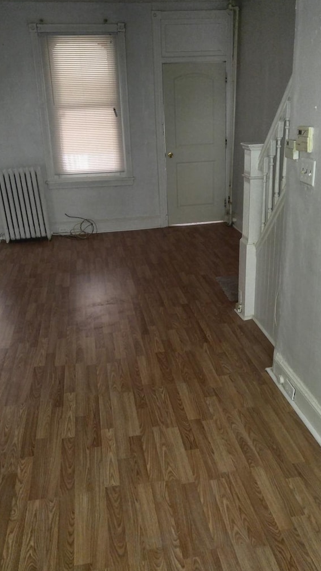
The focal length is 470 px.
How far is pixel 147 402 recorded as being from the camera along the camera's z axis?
8.99 feet

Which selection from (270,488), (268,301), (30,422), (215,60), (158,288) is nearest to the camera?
(270,488)

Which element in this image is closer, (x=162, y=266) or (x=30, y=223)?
(x=162, y=266)

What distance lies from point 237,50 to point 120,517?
5583 mm

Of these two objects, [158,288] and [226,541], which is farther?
[158,288]

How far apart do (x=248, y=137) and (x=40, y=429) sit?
14.4 feet

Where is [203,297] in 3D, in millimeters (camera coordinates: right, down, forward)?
(383, 109, 4142)

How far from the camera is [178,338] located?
11.4 ft

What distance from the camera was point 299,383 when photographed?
257 centimetres

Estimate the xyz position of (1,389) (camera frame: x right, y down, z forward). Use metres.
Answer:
(-0.99, 0.65, 2.93)

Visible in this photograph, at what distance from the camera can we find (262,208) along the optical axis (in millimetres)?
3400

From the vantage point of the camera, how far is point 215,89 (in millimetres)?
6085

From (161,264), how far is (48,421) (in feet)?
8.89

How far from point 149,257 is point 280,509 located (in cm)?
362

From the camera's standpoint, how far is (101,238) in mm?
6143

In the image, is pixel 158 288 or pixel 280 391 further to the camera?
pixel 158 288

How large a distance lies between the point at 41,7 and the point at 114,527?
18.3ft

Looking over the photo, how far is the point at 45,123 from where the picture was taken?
5.88 metres

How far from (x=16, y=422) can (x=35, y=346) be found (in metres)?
0.89

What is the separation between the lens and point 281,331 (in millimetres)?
2787

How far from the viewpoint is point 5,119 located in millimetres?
5801

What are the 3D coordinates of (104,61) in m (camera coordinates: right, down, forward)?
(-0.68, -2.71, 5.78)

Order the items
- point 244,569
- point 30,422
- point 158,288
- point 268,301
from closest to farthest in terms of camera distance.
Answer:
point 244,569, point 30,422, point 268,301, point 158,288
